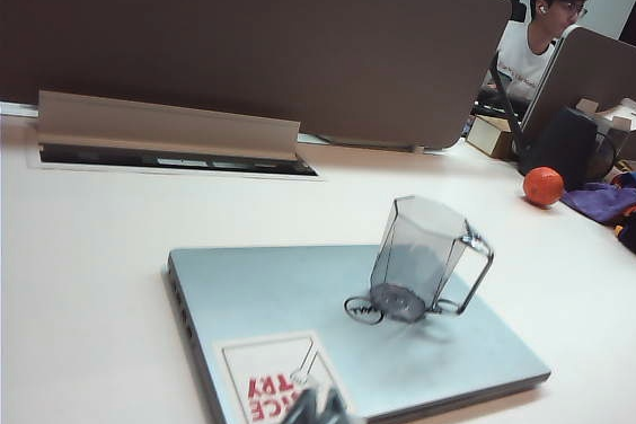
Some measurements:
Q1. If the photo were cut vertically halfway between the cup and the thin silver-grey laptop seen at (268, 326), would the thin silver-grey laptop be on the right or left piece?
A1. left

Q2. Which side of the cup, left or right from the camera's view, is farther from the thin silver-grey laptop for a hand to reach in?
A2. right

